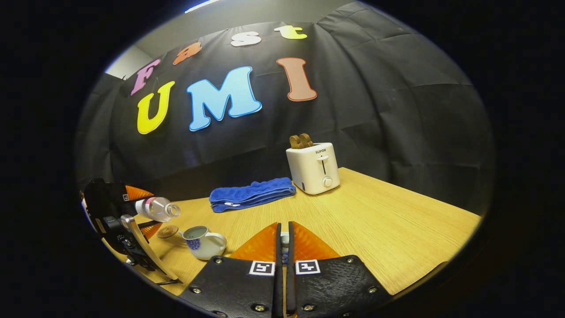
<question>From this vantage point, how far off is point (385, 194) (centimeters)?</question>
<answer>About 30.2 centimeters.</answer>
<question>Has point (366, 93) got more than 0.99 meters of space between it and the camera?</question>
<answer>no</answer>
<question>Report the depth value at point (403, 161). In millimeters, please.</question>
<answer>502 millimeters.</answer>
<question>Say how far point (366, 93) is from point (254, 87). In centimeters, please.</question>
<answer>Just about 58.0 centimeters.</answer>
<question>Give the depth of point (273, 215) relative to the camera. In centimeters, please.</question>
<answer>That's 36.9 centimeters.</answer>
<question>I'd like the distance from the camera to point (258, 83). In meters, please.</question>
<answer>Around 0.609 meters.</answer>
